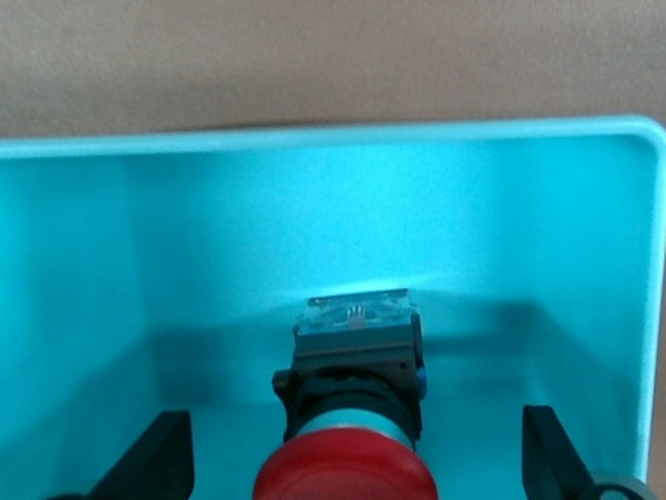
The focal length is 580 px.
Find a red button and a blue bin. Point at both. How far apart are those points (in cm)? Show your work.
Red button: pixel (342, 490), depth ≈ 11.5 cm
Blue bin: pixel (120, 279), depth ≈ 17.9 cm
Offset across the image ≈ 8.3 cm
Depth offset = 17.9 − 11.5 = 6.4 cm
Distance = √(offset across the image² + depth offset²) = √(8.3² + 6.4²) = 10.5 cm
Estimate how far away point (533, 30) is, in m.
0.171
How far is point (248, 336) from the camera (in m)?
0.194
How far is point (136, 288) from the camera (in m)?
0.187
